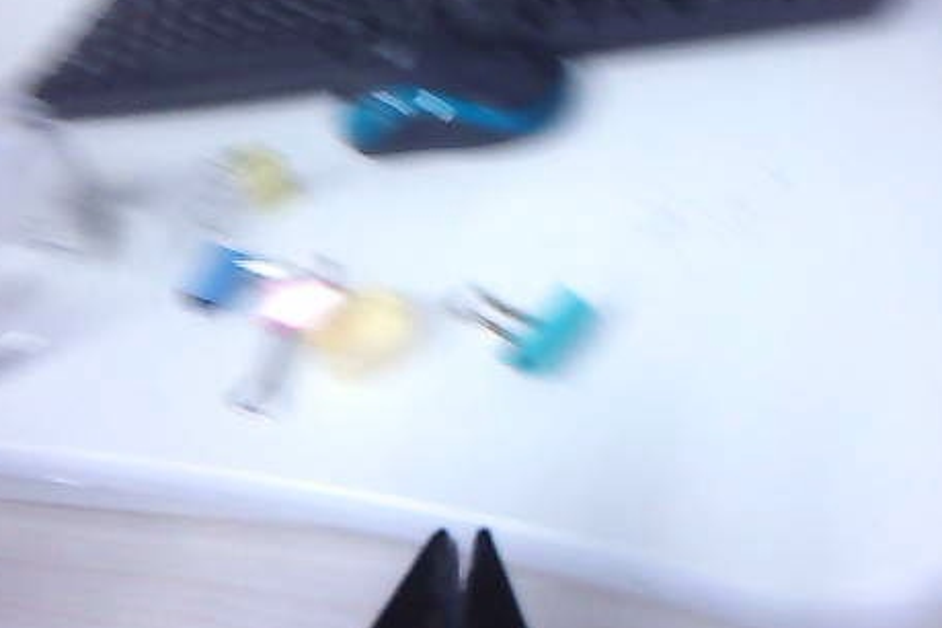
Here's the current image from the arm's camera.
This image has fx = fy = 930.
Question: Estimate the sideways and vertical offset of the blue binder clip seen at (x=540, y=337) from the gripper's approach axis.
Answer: 0.1 inches to the right and 3.8 inches down

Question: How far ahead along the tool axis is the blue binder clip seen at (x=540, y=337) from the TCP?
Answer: 5.6 inches

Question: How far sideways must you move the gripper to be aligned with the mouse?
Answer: 1.4 inches to the left

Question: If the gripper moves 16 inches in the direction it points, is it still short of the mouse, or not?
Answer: Nope

